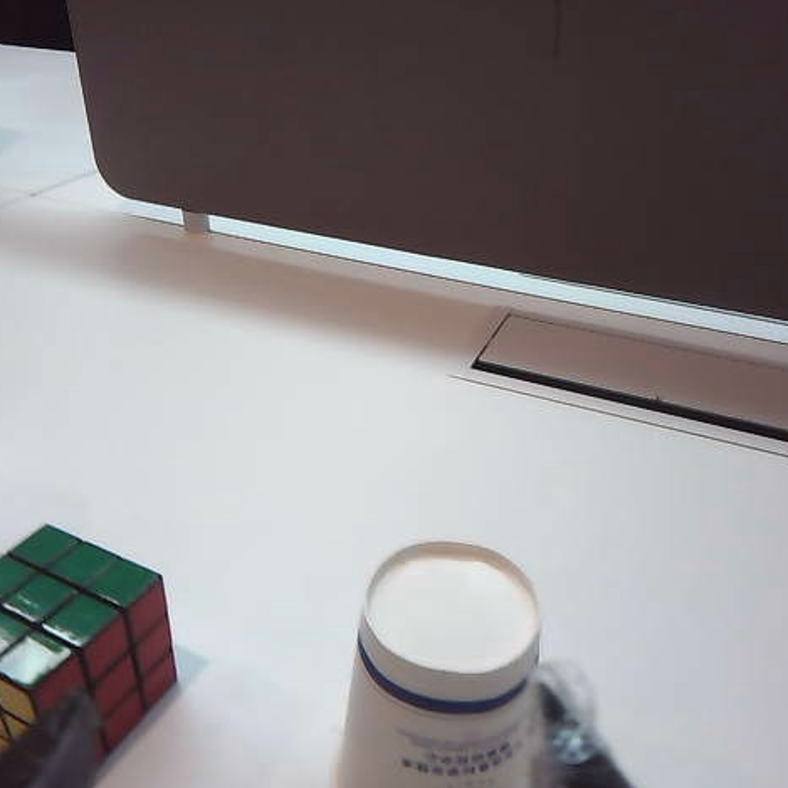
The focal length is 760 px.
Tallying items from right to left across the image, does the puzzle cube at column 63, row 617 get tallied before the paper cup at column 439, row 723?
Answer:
no
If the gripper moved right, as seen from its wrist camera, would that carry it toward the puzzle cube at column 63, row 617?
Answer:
no
